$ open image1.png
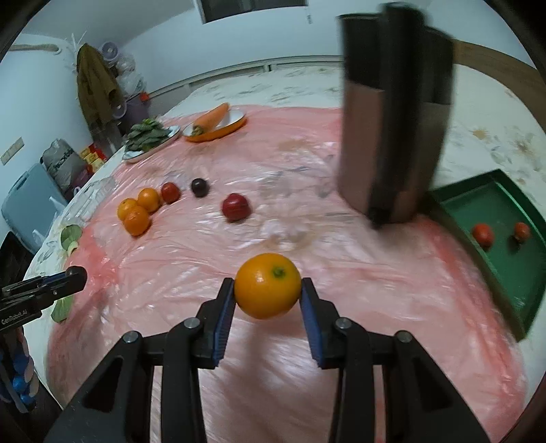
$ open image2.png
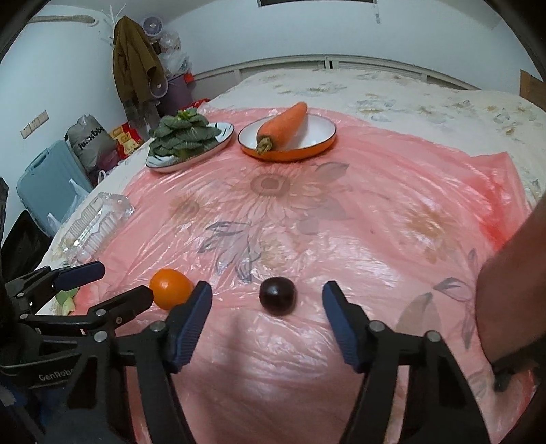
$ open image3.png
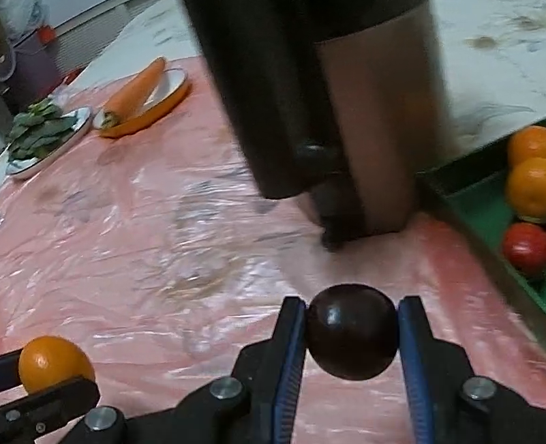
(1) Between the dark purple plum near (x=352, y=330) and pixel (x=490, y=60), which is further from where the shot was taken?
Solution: pixel (x=490, y=60)
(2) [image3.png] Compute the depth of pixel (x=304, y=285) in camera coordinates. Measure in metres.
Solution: 0.28
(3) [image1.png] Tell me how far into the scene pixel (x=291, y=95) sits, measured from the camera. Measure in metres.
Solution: 0.61
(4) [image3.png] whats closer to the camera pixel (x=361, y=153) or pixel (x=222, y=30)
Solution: pixel (x=222, y=30)
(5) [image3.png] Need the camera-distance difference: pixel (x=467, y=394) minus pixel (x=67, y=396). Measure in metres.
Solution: -0.09
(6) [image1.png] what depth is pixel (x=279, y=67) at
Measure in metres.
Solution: 1.48
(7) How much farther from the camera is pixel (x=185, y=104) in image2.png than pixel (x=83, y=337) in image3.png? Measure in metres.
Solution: 1.36
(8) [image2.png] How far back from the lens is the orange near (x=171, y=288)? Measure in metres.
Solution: 0.16
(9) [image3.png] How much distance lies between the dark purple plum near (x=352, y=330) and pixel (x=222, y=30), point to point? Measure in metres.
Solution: 0.14
